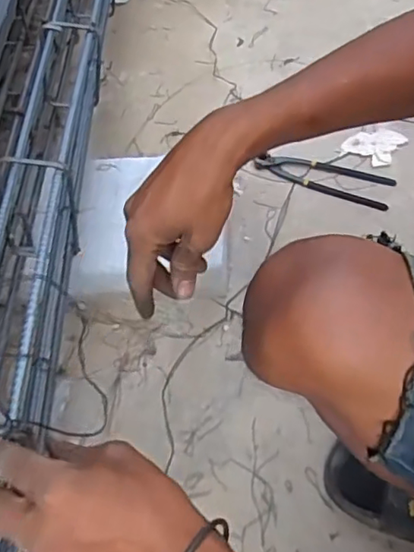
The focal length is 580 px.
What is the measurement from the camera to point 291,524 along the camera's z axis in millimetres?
631

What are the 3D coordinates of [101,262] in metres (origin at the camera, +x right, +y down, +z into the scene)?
(-0.132, -0.024, 0.738)

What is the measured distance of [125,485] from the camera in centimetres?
34.4

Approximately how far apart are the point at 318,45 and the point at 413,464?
2.889ft

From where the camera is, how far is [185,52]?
106.8 centimetres

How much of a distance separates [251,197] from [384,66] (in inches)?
18.56

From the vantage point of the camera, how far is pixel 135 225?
1.340 feet

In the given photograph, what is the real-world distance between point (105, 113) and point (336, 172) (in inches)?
15.99

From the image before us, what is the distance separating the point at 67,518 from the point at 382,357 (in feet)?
0.605

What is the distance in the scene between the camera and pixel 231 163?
389 mm

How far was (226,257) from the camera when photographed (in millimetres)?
804

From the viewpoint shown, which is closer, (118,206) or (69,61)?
(118,206)

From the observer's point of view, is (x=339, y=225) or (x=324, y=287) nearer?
(x=324, y=287)

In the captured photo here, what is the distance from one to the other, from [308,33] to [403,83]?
0.723m

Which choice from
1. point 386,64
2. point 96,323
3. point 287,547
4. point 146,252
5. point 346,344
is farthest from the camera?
point 96,323

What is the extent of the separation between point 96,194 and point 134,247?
39.9 centimetres

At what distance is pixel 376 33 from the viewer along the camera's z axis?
1.259ft

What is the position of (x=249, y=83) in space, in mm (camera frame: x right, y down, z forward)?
(77, -350, 988)

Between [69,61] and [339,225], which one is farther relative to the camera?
[69,61]

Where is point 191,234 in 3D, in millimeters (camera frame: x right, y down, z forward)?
(-11, -33, 411)

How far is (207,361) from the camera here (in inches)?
28.61

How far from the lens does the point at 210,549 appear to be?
13.43 inches

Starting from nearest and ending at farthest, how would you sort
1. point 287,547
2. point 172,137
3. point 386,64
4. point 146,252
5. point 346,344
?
point 346,344 < point 386,64 < point 146,252 < point 287,547 < point 172,137
